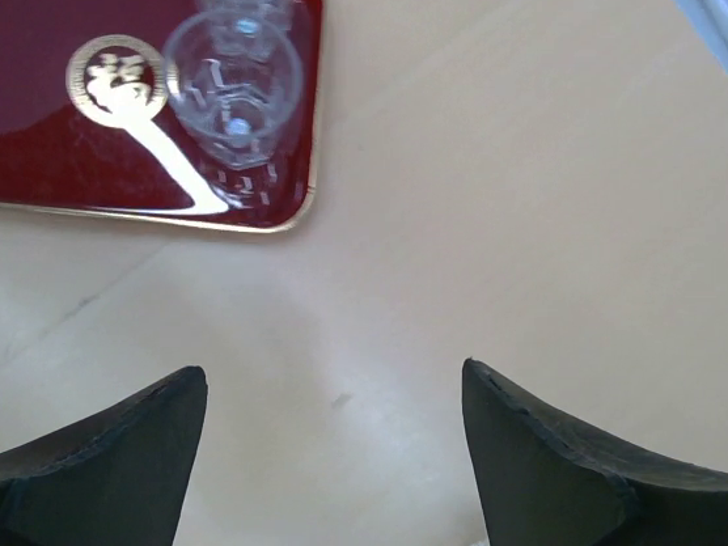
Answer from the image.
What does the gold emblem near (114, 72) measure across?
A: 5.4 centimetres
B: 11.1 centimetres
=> A
